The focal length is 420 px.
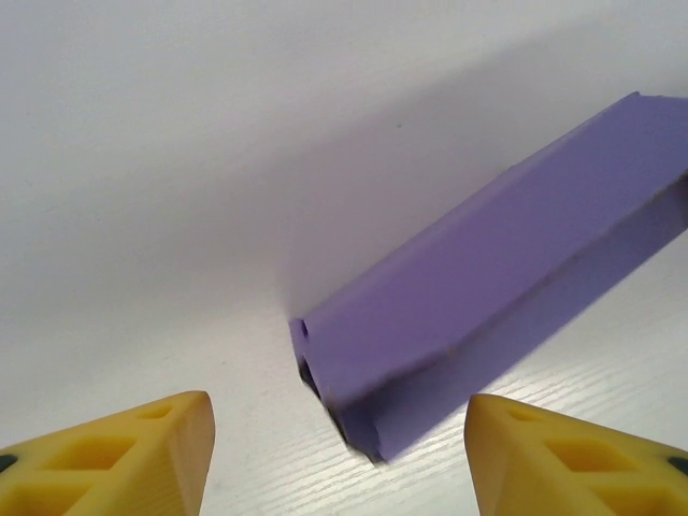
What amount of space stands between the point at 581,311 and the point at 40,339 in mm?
281

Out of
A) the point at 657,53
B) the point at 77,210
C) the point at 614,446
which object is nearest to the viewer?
the point at 614,446

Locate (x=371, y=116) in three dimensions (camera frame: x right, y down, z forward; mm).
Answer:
(17, -78, 232)

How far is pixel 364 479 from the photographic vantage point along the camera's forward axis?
0.221 meters

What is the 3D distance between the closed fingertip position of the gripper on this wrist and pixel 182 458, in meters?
0.035

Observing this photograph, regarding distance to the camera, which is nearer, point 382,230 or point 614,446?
point 614,446

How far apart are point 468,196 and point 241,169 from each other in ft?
0.411

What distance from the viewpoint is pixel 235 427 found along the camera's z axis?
0.707 feet

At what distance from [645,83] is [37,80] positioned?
0.341m

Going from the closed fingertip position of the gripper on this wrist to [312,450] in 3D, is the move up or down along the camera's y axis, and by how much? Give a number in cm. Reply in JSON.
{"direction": "down", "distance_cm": 6.6}

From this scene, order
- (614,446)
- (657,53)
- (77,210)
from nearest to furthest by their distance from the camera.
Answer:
(614,446) → (77,210) → (657,53)

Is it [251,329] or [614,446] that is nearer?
[614,446]

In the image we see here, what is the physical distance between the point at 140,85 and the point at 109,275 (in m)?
0.101

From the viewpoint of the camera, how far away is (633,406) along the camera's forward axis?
237mm

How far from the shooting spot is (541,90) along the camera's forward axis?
9.57 inches

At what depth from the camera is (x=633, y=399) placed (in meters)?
0.237

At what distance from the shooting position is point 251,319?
221mm

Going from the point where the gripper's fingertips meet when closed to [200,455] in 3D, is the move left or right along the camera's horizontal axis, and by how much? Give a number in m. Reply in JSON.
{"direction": "left", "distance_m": 0.031}

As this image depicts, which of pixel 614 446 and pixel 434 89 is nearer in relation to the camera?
pixel 614 446

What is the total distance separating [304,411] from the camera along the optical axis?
0.720 ft

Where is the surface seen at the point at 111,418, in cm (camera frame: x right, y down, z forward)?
(-4.2, 2.9, 7.7)

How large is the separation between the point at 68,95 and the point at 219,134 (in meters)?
0.080

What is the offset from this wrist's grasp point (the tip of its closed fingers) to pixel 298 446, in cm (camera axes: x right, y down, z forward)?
(-2.4, 6.3, 12.5)

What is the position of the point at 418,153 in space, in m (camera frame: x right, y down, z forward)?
(0.044, -0.058, 0.234)

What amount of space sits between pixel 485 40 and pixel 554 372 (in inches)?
7.59

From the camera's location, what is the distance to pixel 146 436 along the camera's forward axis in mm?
70

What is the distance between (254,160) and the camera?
225 millimetres
